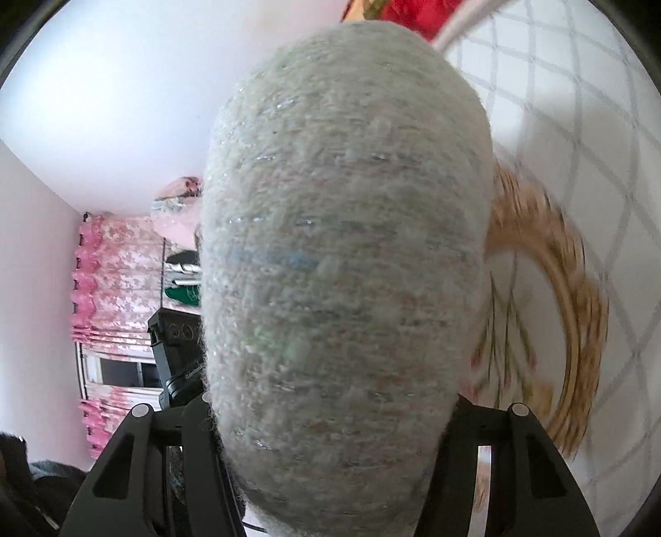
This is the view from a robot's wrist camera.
Tell me how much more distant the surface at [141, 240] is than the surface at [178, 88].
(A) 3042 mm (B) 1580 mm
(B) 1580 mm
Compute the depth of the surface at [251, 361] in camera coordinates.
(A) 57 mm (B) 18 mm (C) 32 mm (D) 10 mm
(A) 57 mm
Need the farther of the surface at [371, 219] and the surface at [117, 295] from the camera.
(A) the surface at [371, 219] (B) the surface at [117, 295]
(B) the surface at [117, 295]
What's the range from the camera to the surface at [502, 148]?
(A) 224 mm (B) 1056 mm (C) 486 mm (D) 103 mm
(A) 224 mm
What's the distance to the surface at [360, 380] from the camera position?
(A) 53 mm (B) 103 mm
(A) 53 mm
Now find how far the surface at [178, 88] is from the surface at [502, 148].
(A) 1472 mm (B) 2617 mm
(A) 1472 mm
Estimate the distance that separates the surface at [141, 240] and the surface at [360, 380].
(A) 6293 mm (B) 11858 mm (C) 1772 mm (D) 3340 mm
(D) 3340 mm
